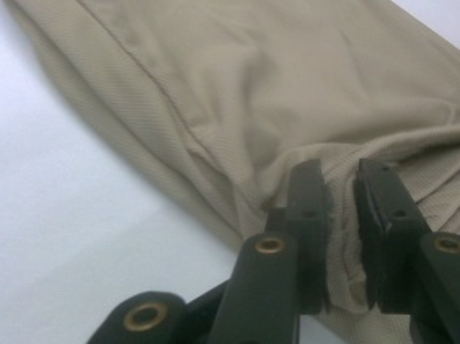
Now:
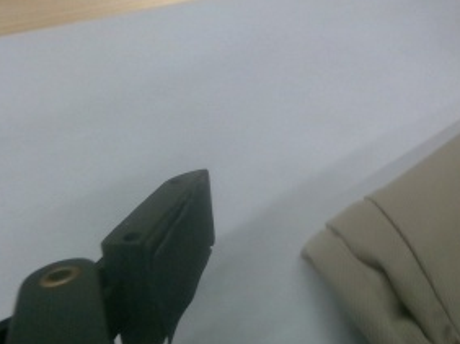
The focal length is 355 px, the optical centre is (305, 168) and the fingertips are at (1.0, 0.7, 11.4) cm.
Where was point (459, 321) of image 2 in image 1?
[286, 216]
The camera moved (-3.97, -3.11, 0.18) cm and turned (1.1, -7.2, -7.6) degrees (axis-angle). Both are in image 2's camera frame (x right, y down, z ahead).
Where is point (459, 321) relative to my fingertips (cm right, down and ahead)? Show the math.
Same point in image 1: (286, 216)
Lens distortion: small
Without the rotation = (286, 216) rotated by (-1.1, 7.2, 7.6) degrees = (324, 223)
Shift in x = 324 - 459 = -135 px
Pixels from centre = 324 - 305 = 19 px
Depth = (focal length * move right - pixels from centre * move ahead) / shift = (355 * (-3.97) - 19 * 0.18) / (-135) = (-1409.35 - 3.42) / (-135) = -1412.77 / (-135) = 10.5 cm
Right of the camera = (x - centre x) * depth / focal length = (459 - 305) * 10.5 / 355 = 4.6 cm
Down from the camera = (y - centre y) * depth / focal length = (321 - 168) * 10.5 / 355 = 4.5 cm
From the fingertips = (right, down, depth) - fingertips = (4.6, 4.5, 10.5) - (1.0, 0.7, 11.4) = (3.6, 3.8, -0.9) cm
Would the fingertips close on that exact spot? no
